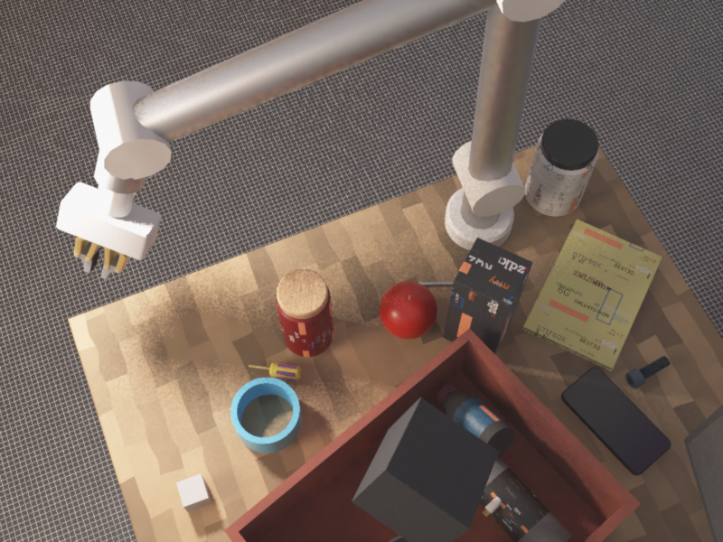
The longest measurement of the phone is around 0.15 m.
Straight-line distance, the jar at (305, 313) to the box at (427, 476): 0.28 m.
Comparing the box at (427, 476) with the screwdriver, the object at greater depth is the screwdriver.
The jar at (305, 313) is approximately 0.07 m in width.
